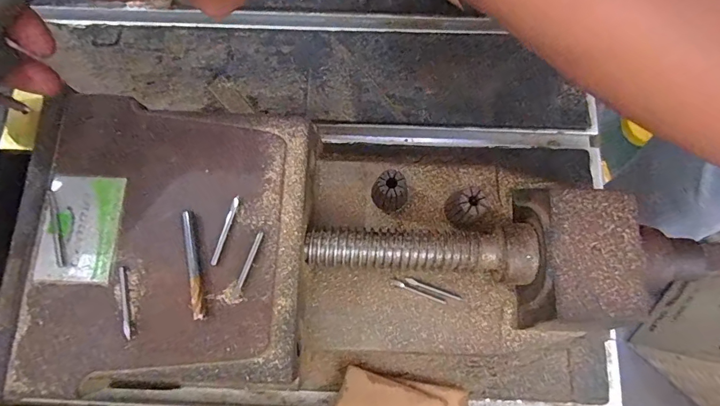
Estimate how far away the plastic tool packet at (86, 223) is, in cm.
18.3
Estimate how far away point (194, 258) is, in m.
0.17
